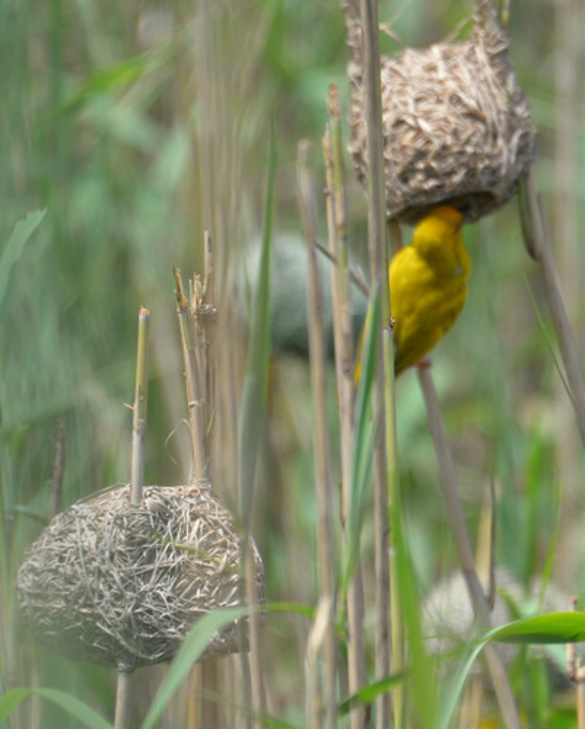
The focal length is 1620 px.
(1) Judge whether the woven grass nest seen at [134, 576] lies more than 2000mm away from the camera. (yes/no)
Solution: No
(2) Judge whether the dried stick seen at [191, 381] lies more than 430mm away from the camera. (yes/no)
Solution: Yes
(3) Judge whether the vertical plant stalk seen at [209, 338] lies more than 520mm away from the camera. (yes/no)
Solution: Yes
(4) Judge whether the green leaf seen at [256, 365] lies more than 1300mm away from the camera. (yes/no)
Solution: No
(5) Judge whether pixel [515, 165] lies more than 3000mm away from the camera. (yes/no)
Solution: No
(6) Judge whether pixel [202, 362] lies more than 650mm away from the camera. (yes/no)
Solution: Yes
